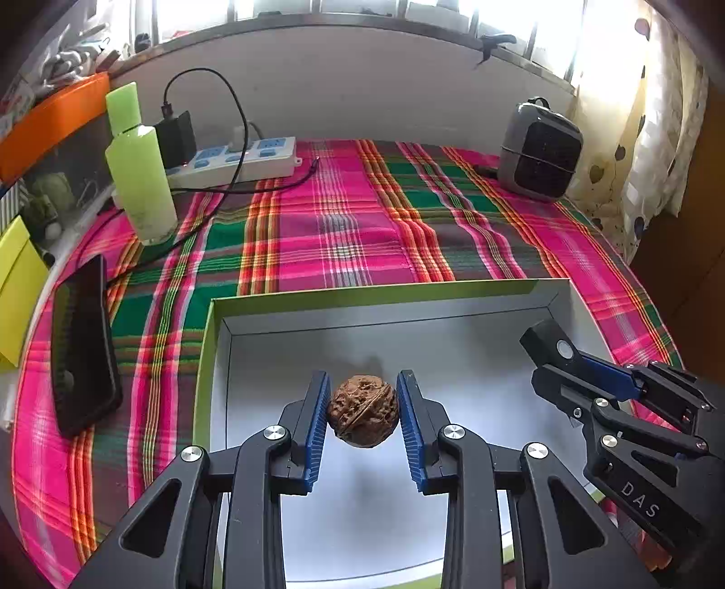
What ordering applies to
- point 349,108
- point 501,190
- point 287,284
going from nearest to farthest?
point 287,284 < point 501,190 < point 349,108

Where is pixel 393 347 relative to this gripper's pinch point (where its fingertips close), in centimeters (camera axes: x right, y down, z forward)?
(1.9, -1.1, 3.3)

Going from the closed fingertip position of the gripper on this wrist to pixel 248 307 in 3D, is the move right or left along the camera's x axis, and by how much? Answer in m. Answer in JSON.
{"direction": "left", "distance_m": 0.060}

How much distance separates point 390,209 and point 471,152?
10.77 inches

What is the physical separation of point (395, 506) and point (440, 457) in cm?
6.4

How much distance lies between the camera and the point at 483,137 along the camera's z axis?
456 mm

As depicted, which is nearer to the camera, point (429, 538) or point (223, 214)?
point (429, 538)

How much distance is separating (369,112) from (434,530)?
0.54 meters

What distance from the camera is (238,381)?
141mm

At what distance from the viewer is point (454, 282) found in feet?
0.50

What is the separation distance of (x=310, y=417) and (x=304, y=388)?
5.8 cm

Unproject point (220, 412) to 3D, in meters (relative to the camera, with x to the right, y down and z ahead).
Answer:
(-0.072, 0.053, 0.121)

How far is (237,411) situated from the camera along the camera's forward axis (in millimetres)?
131

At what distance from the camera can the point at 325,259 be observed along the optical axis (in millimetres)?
204

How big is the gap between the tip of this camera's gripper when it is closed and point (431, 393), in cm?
4.4

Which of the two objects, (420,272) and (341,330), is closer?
(341,330)

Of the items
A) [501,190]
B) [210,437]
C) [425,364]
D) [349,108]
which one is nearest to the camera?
[210,437]

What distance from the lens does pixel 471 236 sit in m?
0.23

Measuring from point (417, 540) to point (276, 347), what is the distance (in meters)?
0.13

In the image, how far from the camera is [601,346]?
13.7cm

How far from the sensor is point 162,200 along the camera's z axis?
0.613 feet

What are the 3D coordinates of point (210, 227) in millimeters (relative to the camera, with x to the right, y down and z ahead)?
(-138, -74, 220)

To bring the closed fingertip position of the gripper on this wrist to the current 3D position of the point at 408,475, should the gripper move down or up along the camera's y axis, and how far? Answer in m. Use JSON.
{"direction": "down", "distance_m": 0.049}

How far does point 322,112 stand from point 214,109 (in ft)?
0.62

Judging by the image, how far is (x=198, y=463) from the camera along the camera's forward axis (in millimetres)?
61

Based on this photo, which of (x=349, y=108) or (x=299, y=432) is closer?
(x=299, y=432)

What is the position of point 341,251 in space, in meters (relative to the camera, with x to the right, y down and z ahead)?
(-0.016, -0.043, 0.211)
